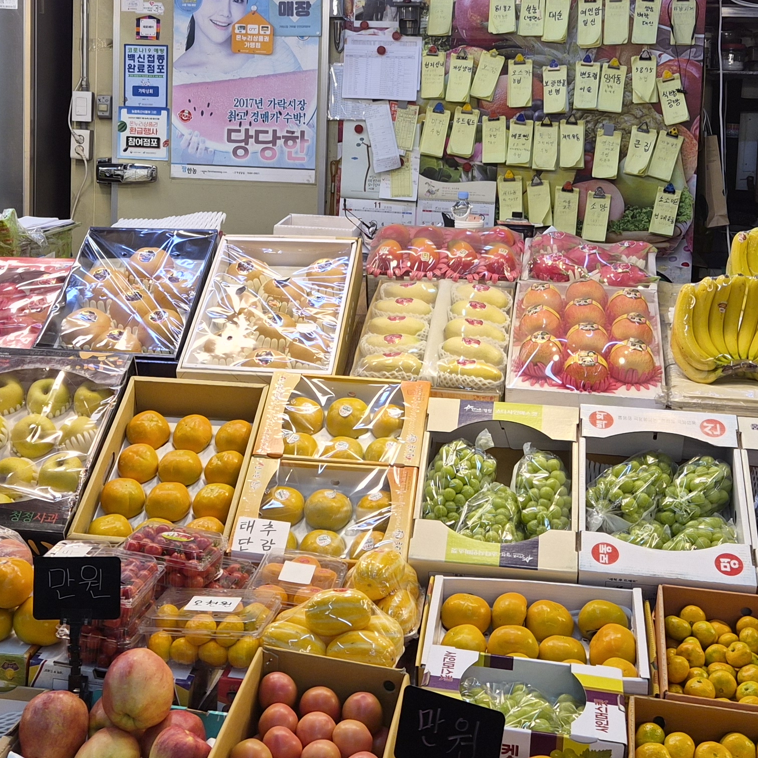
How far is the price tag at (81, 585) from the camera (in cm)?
222.0
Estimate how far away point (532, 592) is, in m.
2.106
